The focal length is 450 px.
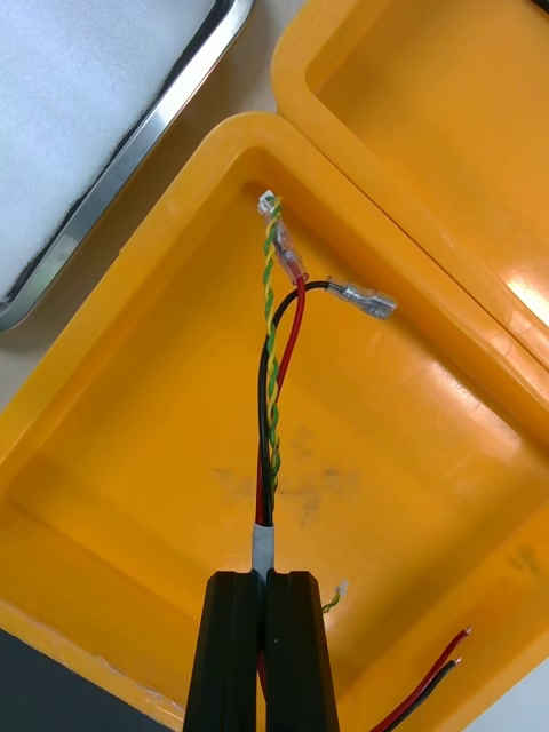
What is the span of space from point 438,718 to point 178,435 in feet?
0.799

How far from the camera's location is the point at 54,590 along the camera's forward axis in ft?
0.914

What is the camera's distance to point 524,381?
228mm

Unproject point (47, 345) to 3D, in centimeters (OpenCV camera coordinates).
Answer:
(-13.6, -1.2, 28.1)

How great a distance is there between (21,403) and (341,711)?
1.083 ft

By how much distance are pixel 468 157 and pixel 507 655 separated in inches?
11.97

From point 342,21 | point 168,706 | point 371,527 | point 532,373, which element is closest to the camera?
point 342,21

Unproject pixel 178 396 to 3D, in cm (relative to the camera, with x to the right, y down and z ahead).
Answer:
(-5.5, 2.0, 29.0)

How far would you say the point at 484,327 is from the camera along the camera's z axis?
22.0cm

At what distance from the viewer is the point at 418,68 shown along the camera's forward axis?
0.249m

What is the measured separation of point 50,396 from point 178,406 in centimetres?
8.7

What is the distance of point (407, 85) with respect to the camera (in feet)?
0.823

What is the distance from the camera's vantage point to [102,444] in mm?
296

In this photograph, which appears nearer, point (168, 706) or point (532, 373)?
point (532, 373)

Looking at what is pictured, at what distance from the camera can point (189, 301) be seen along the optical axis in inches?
10.87

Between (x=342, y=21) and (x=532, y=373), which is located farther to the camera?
(x=532, y=373)

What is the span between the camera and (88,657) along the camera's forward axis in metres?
0.264

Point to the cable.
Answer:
(276, 367)
